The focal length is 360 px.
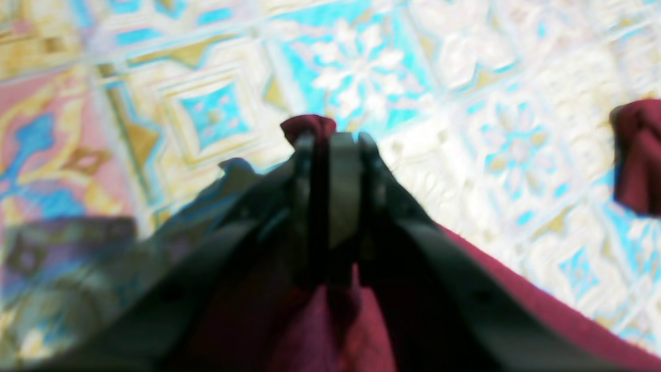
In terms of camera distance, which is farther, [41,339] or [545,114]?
[545,114]

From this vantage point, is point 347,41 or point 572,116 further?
point 572,116

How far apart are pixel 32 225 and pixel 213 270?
0.432ft

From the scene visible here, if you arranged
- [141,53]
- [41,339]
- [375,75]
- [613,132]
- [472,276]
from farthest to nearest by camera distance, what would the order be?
[613,132], [375,75], [141,53], [41,339], [472,276]

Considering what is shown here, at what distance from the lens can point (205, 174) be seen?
0.176 metres

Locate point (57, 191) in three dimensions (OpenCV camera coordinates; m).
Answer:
(-0.117, 0.002, 0.157)

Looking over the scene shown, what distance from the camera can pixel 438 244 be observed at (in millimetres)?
74

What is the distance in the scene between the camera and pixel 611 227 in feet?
0.824

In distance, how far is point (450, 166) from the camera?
22.0 cm

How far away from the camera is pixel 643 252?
25.6 cm

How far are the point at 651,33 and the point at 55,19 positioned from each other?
45.0 centimetres

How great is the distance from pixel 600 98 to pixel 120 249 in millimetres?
336

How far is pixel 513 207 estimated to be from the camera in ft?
0.748

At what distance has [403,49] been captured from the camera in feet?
0.743

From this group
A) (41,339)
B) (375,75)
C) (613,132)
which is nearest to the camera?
(41,339)

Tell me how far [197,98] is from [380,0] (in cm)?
13.1

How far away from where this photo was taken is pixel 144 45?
0.585 ft

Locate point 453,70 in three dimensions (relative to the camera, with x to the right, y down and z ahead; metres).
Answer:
(0.080, -0.076, 0.235)

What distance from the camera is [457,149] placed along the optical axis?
224 mm

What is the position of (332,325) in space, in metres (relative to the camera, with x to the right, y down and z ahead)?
(0.001, 0.066, 0.172)

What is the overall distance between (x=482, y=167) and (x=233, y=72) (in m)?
0.158

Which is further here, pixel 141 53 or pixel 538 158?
pixel 538 158
